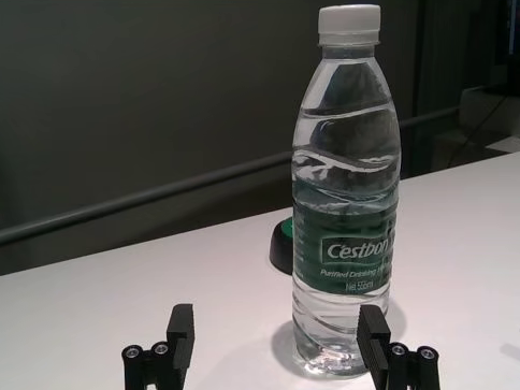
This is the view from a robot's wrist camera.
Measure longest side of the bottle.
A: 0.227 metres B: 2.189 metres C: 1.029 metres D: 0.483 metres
A: 0.227 metres
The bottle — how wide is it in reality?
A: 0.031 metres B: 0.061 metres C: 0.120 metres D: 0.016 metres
B: 0.061 metres
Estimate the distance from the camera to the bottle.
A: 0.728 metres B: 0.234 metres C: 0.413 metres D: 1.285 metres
B: 0.234 metres
